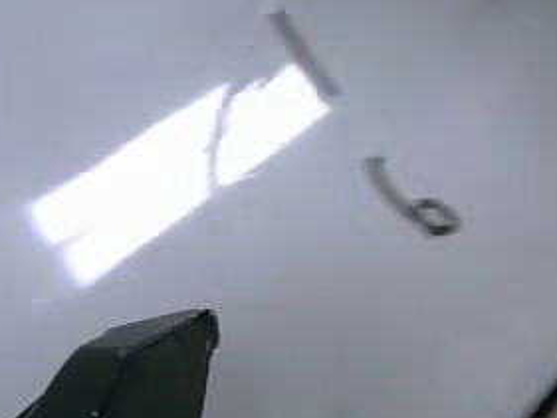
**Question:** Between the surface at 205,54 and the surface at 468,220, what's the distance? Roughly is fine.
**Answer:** approximately 3 in

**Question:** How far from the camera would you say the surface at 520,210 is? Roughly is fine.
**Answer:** approximately 8 in

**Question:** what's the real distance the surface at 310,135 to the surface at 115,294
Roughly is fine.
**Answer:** approximately 2 in

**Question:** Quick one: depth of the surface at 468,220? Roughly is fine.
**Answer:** approximately 7 in

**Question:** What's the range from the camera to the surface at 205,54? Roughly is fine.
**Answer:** approximately 7 in

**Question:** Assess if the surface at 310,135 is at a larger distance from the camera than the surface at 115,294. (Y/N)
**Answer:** Y

